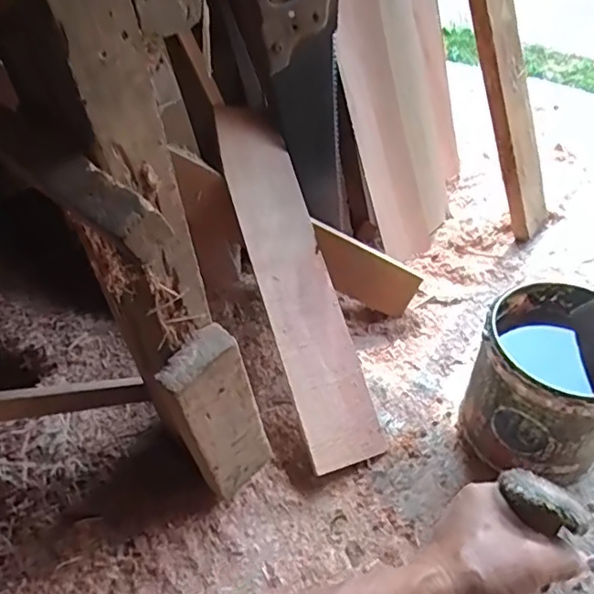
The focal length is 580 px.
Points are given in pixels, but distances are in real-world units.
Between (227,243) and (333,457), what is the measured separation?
352 millimetres

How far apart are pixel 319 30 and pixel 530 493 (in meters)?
0.659

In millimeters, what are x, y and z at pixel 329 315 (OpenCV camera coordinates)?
(44, 25, 784)

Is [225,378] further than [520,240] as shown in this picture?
No

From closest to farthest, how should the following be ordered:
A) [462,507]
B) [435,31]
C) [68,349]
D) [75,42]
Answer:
1. [75,42]
2. [462,507]
3. [68,349]
4. [435,31]

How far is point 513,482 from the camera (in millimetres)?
398

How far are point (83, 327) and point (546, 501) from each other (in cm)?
66.8

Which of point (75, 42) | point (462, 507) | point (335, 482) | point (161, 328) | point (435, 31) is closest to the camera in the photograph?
point (75, 42)

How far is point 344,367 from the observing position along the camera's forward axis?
77.0 cm

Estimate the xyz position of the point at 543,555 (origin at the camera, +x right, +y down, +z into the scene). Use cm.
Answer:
(15.5, 16.3, 36.3)

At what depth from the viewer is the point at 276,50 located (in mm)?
789

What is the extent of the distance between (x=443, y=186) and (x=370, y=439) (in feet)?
1.922

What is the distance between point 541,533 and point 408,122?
0.778 meters

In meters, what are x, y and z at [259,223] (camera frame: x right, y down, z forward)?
(-0.052, -0.102, 0.796)

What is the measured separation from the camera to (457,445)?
763 mm

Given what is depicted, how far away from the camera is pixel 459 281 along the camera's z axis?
38.87 inches

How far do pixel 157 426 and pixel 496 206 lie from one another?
770mm

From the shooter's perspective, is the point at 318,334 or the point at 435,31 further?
the point at 435,31

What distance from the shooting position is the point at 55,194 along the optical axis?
360 millimetres

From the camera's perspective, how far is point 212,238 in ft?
2.743

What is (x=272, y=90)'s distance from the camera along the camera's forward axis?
2.749 ft

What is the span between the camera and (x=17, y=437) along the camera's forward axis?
0.662 meters

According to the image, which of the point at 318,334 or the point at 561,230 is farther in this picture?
the point at 561,230
